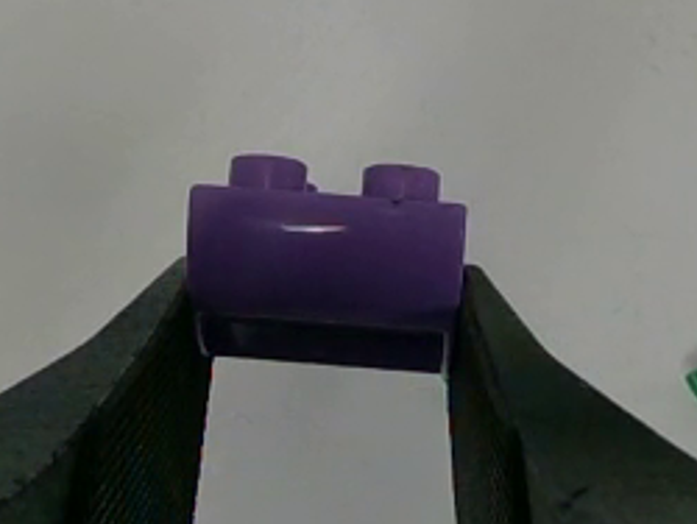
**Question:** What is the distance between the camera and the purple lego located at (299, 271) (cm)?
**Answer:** 12.5 centimetres

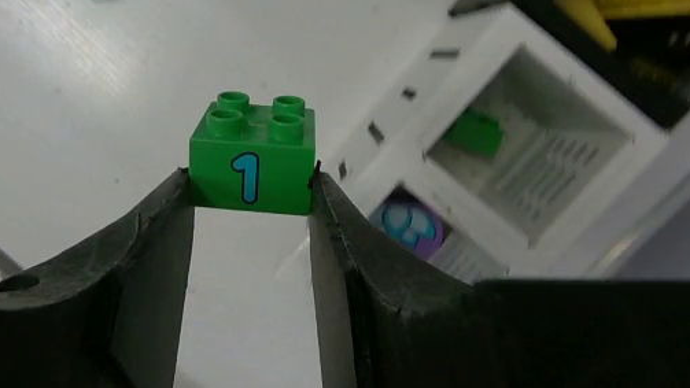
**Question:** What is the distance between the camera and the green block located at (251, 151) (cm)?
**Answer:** 13.4 centimetres

